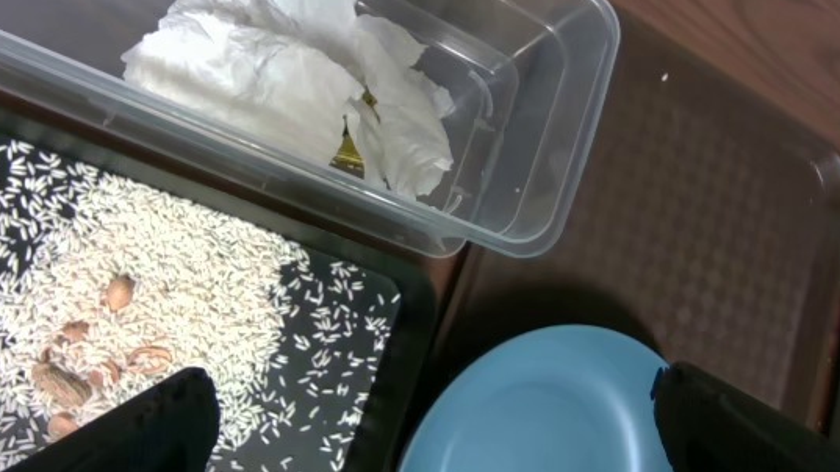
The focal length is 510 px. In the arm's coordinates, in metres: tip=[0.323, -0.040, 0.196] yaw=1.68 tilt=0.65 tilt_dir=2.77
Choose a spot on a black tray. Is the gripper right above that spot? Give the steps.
Black tray: pixel (382, 385)
Where the gripper would land: (312, 309)
Error right in the image ~ 0.041 m
Error up in the image ~ -0.045 m
Image right, in the arm's axes = (cos(yaw), sin(yaw)) = (cos(1.68), sin(1.68)) = (-0.109, 0.994)
Image up, in the arm's axes = (-sin(yaw), cos(yaw)) = (-0.994, -0.109)
Move = error right * image right + error up * image up = 0.041 * (-0.109, 0.994) + (-0.045) * (-0.994, -0.109) = (0.040, 0.046) m
New position = tip + move = (0.323, -0.040) + (0.040, 0.046) = (0.363, 0.006) m
Length of the move = sqrt(0.040**2 + 0.046**2) = 0.061 m
Lined up (within 0.02 m)? 0.061 >= 0.02, so no
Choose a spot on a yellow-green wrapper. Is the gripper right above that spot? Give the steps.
Yellow-green wrapper: pixel (351, 150)
Where the gripper would land: (312, 309)
Error right in the image ~ 0.011 m
Error up in the image ~ 0.079 m
Image right, in the arm's axes = (cos(yaw), sin(yaw)) = (cos(1.68), sin(1.68)) = (-0.109, 0.994)
Image up, in the arm's axes = (-sin(yaw), cos(yaw)) = (-0.994, -0.109)
Move = error right * image right + error up * image up = 0.011 * (-0.109, 0.994) + 0.079 * (-0.994, -0.109) = (-0.080, 0.002) m
New position = tip + move = (0.323, -0.040) + (-0.080, 0.002) = (0.243, -0.038) m
Length of the move = sqrt((-0.080)**2 + 0.002**2) = 0.080 m
Lined up (within 0.02 m)? 0.080 >= 0.02, so no
